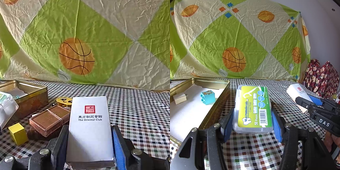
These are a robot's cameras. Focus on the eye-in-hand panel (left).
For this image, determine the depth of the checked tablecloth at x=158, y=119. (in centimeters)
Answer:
It's about 28.8 centimeters away.
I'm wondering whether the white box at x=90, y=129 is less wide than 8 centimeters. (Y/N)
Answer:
Y.
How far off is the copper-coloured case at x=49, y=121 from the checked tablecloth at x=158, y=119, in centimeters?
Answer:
I'd say 26.8 centimeters.
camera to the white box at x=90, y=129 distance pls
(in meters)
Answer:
Looks like 0.109 meters.
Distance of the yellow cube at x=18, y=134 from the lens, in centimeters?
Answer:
17.7 centimeters, roughly.
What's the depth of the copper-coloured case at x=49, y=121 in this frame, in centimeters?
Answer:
About 19.1 centimeters from the camera.
